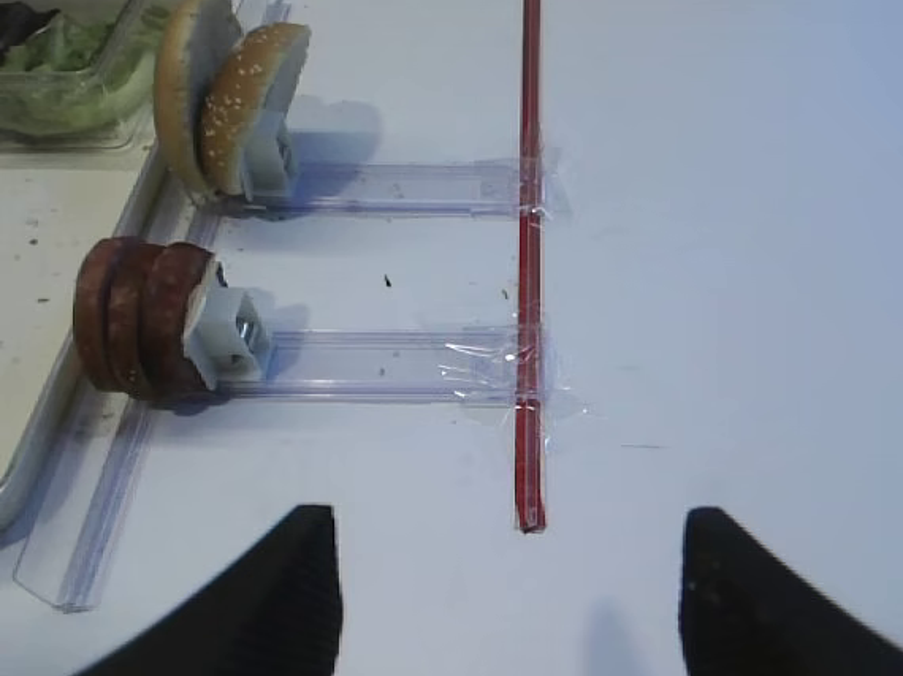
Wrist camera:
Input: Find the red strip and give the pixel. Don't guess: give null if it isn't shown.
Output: (531, 281)
